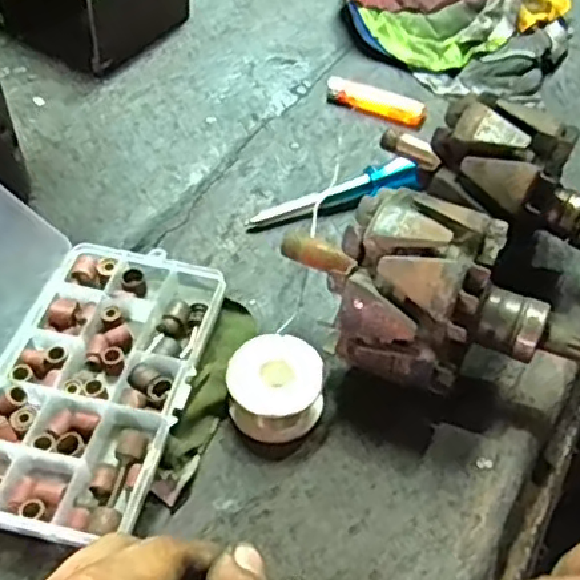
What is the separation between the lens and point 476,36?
656mm

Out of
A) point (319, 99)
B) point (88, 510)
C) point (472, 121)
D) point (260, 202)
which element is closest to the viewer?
point (88, 510)

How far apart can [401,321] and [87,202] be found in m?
0.257

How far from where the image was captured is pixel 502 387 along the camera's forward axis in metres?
0.451

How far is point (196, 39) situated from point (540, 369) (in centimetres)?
42.1

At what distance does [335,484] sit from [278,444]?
0.039 m

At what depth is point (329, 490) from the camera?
41.2cm

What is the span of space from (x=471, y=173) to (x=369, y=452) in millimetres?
172

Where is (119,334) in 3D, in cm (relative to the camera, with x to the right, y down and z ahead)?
(-9.8, 2.5, 44.2)

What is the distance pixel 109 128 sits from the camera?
0.587m

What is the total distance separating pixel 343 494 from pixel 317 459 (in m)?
0.025

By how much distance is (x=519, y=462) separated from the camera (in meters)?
0.418

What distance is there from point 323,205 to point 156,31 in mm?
255

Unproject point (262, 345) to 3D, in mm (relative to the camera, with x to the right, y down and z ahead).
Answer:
(-15, 31, 434)

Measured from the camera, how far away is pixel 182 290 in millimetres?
471

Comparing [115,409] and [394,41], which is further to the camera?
[394,41]

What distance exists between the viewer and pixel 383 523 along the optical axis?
1.313 ft

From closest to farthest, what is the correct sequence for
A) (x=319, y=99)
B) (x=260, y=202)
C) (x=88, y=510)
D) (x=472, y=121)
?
(x=88, y=510) → (x=472, y=121) → (x=260, y=202) → (x=319, y=99)

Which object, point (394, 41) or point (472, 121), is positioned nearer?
point (472, 121)

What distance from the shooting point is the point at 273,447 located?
428 mm

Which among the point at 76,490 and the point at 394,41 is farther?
the point at 394,41

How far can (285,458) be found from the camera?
1.396ft

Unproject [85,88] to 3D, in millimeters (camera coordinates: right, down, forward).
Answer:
(-166, -164, 620)
